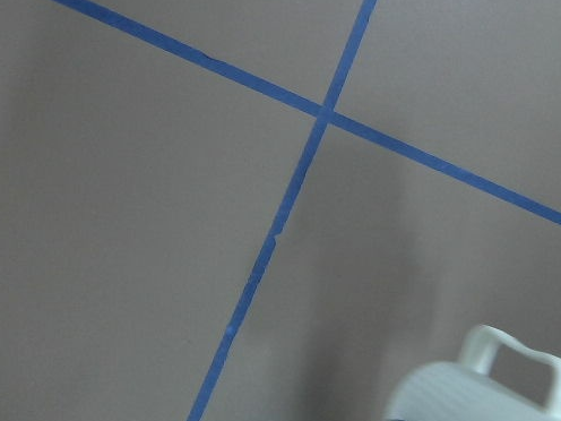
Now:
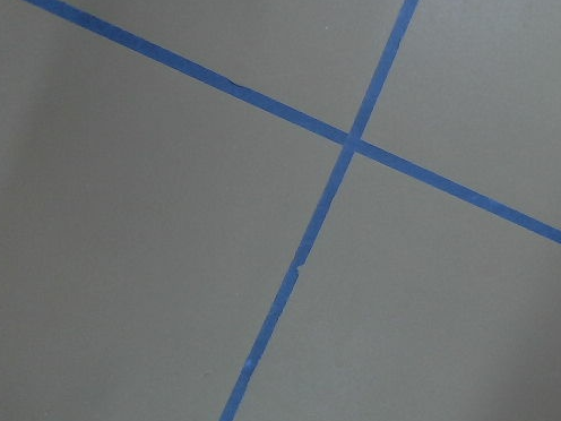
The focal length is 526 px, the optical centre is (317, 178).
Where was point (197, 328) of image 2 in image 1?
[178, 296]
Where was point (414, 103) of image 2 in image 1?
[384, 75]
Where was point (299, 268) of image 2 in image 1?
[276, 237]
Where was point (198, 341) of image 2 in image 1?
[180, 308]
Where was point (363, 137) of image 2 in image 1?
[336, 109]
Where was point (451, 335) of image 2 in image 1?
[423, 298]
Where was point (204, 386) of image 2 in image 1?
[186, 352]
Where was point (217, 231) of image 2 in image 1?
[196, 202]
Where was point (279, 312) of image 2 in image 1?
[258, 279]
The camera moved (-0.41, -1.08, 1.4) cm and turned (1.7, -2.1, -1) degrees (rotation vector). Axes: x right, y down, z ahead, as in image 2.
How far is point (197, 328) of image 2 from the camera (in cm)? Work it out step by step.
In image 1: (178, 296)
Lens distortion: small
Without the rotation = (178, 296) rotated by (-1.7, 2.1, 1) degrees = (195, 309)
Parallax in y = 309 - 328 = -19 px
Pixels from centre = 309 - 178 = 131 px
Depth = (focal length · move down - pixels from centre · move ahead) / parallax = (526 · (-1.08) - 131 · 1.4) / (-19) = (-568.08 - 183.4) / (-19) = -751.48 / (-19) = 39.6 cm
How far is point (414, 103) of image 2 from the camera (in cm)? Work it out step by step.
In image 1: (384, 75)
Lens distortion: small
Without the rotation = (384, 75) rotated by (-1.7, 2.1, 1) degrees = (405, 92)
Parallax in y = 92 - 103 = -11 px
Pixels from centre = 92 - 178 = -86 px
Depth = (focal length · move down - pixels from centre · move ahead) / parallax = (526 · (-1.08) - (-86) · 1.4) / (-11) = (-568.08 - (-120.4)) / (-11) = -447.68 / (-11) = 40.7 cm
